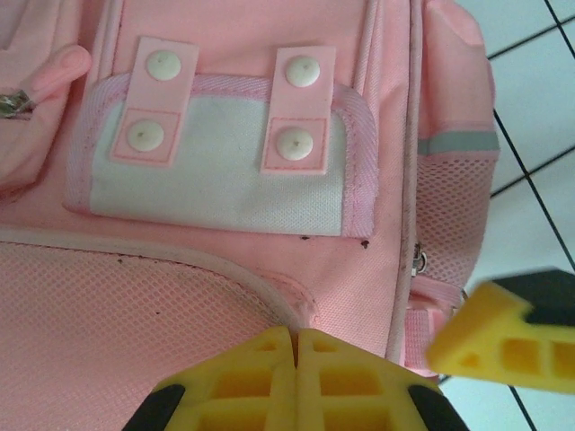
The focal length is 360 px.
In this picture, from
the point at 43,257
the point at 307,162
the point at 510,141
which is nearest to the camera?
the point at 43,257

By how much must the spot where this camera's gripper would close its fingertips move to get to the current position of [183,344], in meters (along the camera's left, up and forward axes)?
(0.031, -0.002, 0.008)

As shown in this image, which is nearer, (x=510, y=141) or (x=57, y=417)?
(x=57, y=417)

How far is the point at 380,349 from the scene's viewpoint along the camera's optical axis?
133mm

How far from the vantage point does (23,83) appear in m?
0.138

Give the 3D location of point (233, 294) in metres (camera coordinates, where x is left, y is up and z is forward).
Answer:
(0.014, -0.021, 0.097)

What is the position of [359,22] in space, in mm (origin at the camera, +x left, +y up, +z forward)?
(-32, 86, 155)

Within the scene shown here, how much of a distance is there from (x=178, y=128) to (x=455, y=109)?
0.423ft

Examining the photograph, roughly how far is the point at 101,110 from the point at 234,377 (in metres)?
0.116

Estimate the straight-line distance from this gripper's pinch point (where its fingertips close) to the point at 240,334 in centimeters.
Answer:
1.6

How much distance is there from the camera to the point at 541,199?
29.0 cm

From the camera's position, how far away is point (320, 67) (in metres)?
0.146

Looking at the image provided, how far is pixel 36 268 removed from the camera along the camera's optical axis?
0.101 metres

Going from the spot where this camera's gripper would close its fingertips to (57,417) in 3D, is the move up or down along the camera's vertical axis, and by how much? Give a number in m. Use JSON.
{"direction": "down", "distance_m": 0.030}

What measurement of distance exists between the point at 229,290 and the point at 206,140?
66 millimetres

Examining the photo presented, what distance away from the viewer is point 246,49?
0.493 feet

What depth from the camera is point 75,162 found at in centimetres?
13.4

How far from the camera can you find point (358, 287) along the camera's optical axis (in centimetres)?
13.2

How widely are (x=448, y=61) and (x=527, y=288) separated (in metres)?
0.115

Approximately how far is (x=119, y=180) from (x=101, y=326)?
55mm

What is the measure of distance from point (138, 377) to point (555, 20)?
1.341ft

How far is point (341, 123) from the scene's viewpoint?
0.456 ft

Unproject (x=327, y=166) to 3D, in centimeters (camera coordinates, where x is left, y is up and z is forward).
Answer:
(-1.6, 1.9, 13.5)

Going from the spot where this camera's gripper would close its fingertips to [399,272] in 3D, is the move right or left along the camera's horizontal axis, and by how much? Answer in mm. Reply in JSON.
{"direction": "right", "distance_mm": 43}

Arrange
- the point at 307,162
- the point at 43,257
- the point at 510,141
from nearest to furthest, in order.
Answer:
the point at 43,257 → the point at 307,162 → the point at 510,141

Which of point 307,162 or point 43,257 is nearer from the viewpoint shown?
point 43,257
